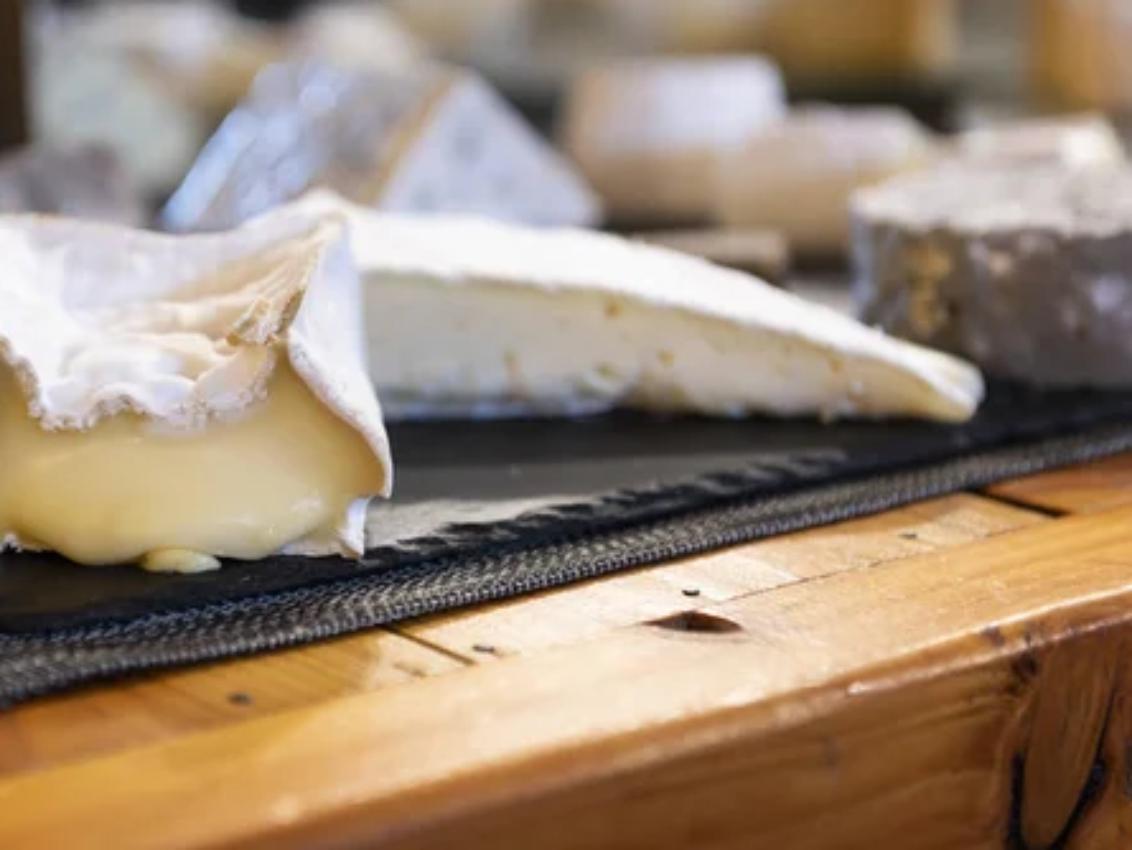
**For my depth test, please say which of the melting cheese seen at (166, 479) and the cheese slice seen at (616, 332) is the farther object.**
the cheese slice

